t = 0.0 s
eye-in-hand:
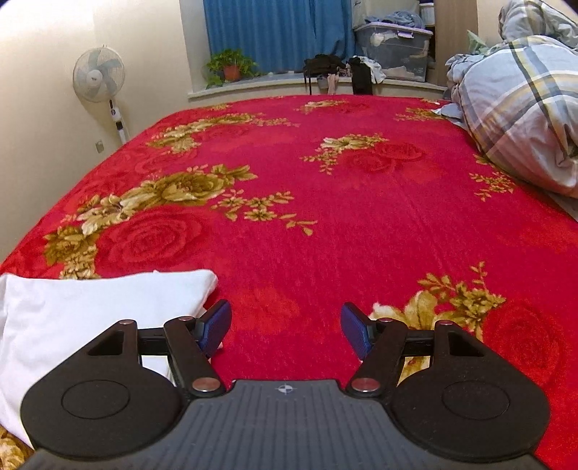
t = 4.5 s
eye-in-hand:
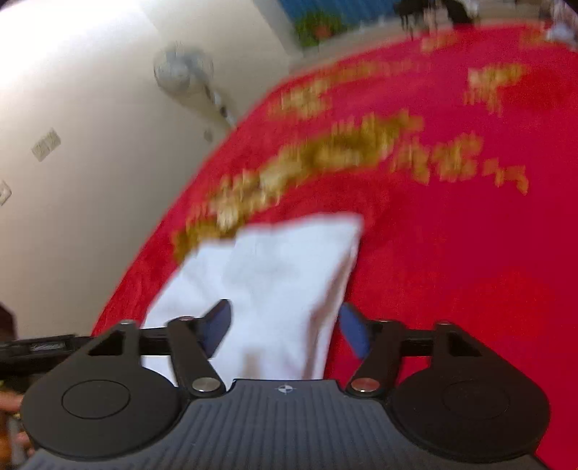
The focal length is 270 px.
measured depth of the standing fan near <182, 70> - 149.7 cm.
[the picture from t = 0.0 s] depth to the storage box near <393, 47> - 152.1 cm.
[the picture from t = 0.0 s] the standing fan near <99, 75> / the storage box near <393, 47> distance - 214.6 cm.
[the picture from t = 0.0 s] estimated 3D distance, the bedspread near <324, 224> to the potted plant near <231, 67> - 214.4 cm.
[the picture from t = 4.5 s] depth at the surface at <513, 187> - 22.4 cm.
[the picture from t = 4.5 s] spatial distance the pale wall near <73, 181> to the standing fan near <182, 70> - 104.0 cm.
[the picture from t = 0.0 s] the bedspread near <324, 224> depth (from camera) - 42.1 cm.
